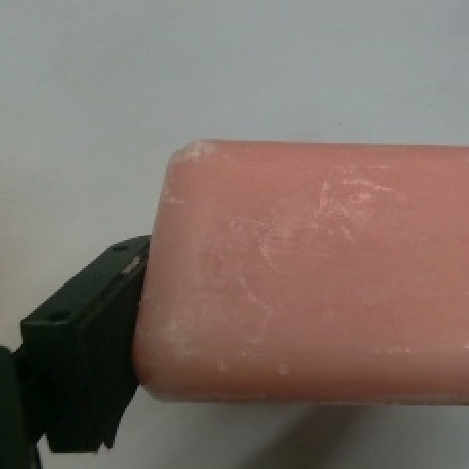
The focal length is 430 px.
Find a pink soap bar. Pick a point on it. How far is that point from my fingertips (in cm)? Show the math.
Where the fingertips would meet: pixel (331, 263), depth ~ 11.4 cm
Pink soap bar: pixel (348, 284), depth ~ 7.4 cm
Forward = object depth - fingertip depth = 7.4 - 11.4 = -4.0 cm
Right of the fingertips ~ 0.0 cm
Down from the fingertips ~ 0.1 cm
Total distance = sqrt(forward**2 + right**2 + down**2) = sqrt((-4.0)**2 + 0.0**2 + 0.1**2) = 4.0 cm
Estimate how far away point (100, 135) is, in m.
0.173
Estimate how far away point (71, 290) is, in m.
0.071
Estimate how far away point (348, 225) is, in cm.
8.0
